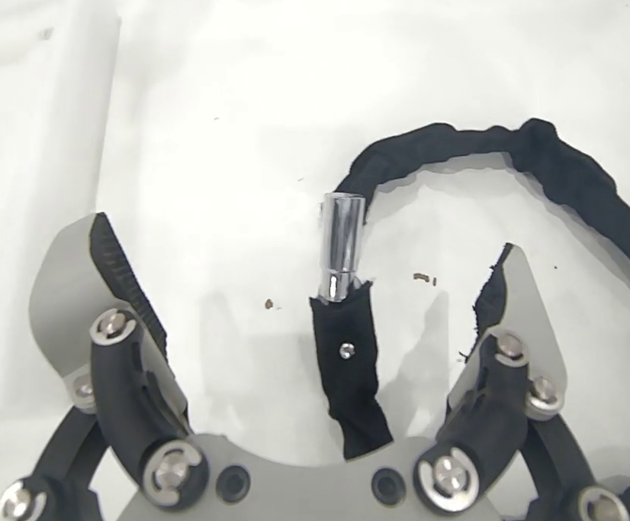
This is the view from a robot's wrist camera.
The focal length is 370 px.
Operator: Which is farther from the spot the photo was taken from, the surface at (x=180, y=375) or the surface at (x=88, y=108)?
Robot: the surface at (x=88, y=108)
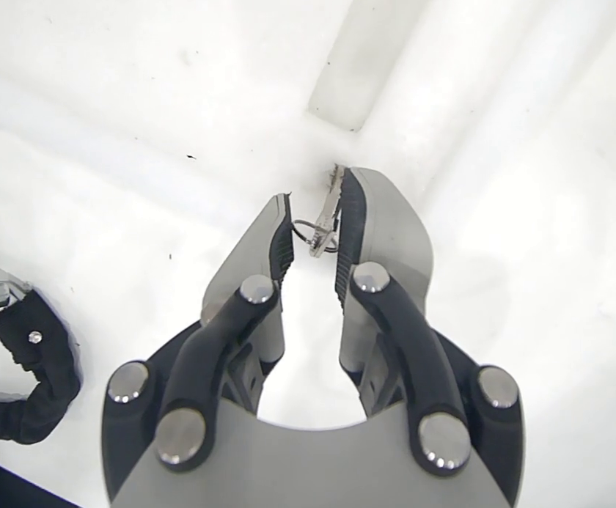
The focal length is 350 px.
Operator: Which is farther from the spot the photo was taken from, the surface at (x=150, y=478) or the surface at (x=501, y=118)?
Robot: the surface at (x=501, y=118)
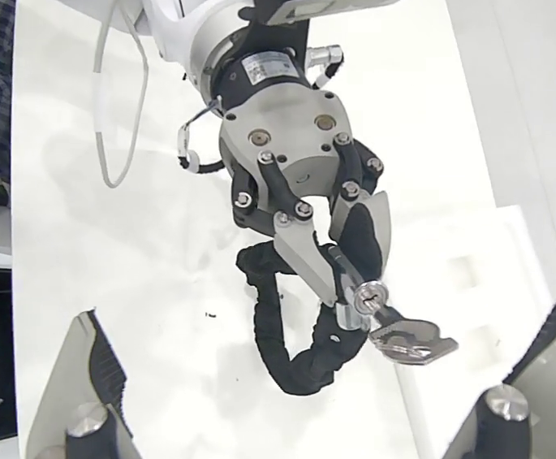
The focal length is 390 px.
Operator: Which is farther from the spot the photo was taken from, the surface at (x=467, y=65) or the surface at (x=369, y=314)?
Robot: the surface at (x=467, y=65)
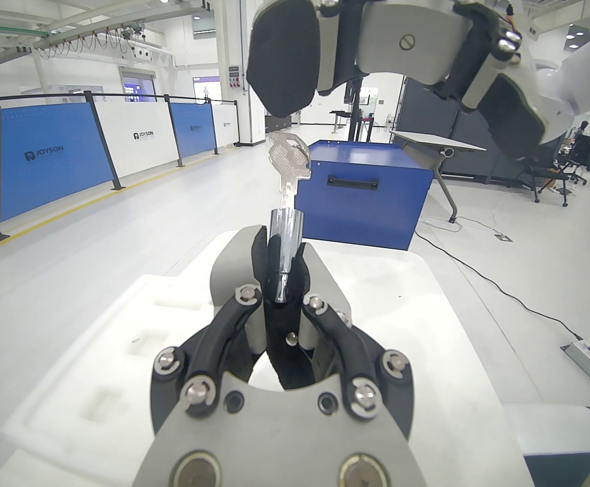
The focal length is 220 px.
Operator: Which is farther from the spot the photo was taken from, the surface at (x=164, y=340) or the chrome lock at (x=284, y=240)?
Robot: the surface at (x=164, y=340)
